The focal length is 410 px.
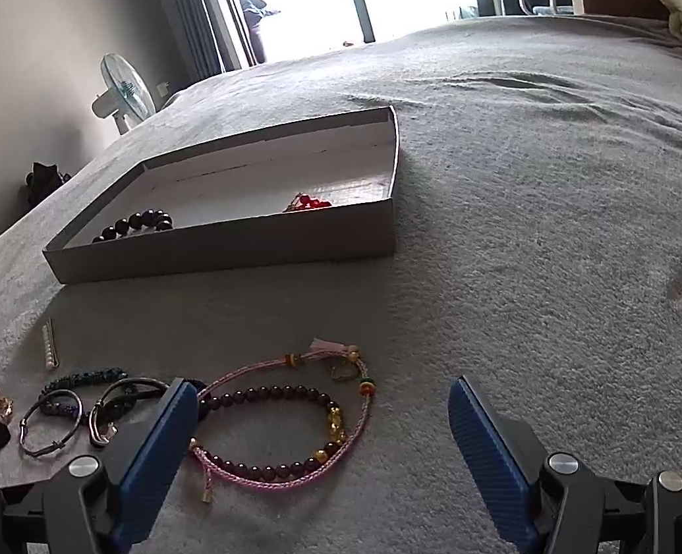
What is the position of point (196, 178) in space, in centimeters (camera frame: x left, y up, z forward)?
(15.8, 10.9, 41.7)

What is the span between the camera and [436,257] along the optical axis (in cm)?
22.0

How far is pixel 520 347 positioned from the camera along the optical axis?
0.521 feet

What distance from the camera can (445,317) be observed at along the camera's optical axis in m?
0.18

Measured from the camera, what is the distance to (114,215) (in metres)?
0.37

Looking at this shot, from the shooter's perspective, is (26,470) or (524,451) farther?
(26,470)

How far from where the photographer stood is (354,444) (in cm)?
14.4

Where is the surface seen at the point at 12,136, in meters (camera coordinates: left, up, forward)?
(1.356, 0.598, 1.196)

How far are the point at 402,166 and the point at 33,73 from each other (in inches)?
73.87

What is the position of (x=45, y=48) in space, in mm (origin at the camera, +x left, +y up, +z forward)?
(1353, 1077, 1279)

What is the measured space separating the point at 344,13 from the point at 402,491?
2.97 meters

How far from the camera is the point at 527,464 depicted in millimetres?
73

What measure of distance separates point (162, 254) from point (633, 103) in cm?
53.5

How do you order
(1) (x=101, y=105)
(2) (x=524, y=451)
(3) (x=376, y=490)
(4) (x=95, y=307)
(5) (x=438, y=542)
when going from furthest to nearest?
(1) (x=101, y=105) > (4) (x=95, y=307) > (3) (x=376, y=490) > (5) (x=438, y=542) > (2) (x=524, y=451)

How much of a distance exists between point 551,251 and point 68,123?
2.02 meters

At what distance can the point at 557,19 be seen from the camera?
77.2cm

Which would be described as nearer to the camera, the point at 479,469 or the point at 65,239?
the point at 479,469

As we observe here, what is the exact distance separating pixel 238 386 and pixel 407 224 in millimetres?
143

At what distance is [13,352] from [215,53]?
2.54 m

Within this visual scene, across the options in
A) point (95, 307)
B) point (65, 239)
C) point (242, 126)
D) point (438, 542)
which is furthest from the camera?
point (242, 126)

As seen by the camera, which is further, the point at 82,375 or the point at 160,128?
the point at 160,128

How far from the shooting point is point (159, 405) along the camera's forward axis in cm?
9.5

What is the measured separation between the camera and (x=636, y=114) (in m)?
0.33
